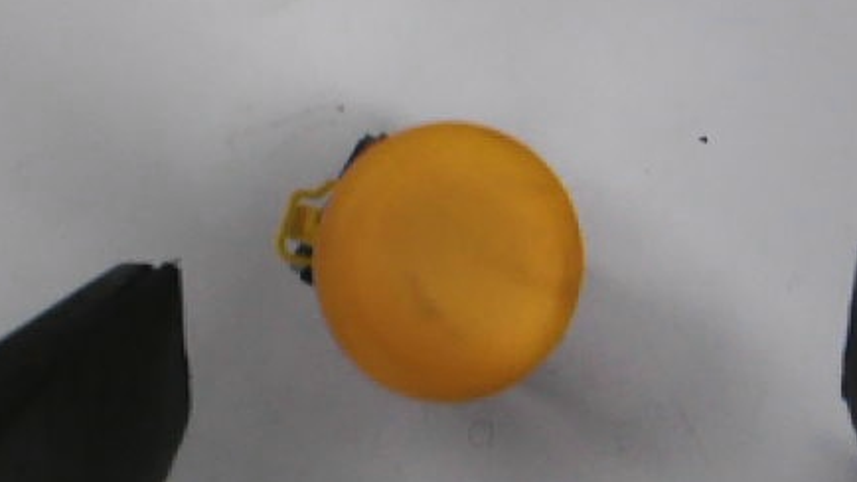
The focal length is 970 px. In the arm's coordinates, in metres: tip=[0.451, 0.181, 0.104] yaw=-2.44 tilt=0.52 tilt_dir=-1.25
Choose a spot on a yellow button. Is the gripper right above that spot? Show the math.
Yellow button: pixel (447, 253)
Spot straight below the gripper: (479, 357)
Gap right in the picture ≈ -0.005 m
Gap up in the picture ≈ 0.014 m
Picture right, in the arm's axes = (cos(yaw), sin(yaw)) = (cos(-2.44), sin(-2.44)) = (-0.764, -0.645)
Picture up, in the arm's axes = (-sin(yaw), cos(yaw)) = (0.645, -0.764)
Move = gap right × picture right + gap up × picture up = -0.005 × (-0.764, -0.645) + 0.014 × (0.645, -0.764) = (0.013, -0.007) m
New position = tip + move = (0.451, 0.181) + (0.013, -0.007) = (0.464, 0.174) m
Length of the move = √(0.013² + (-0.007)²) = 0.015 m
Lined up (within 0.02 m)? 0.015 < 0.02, so yes
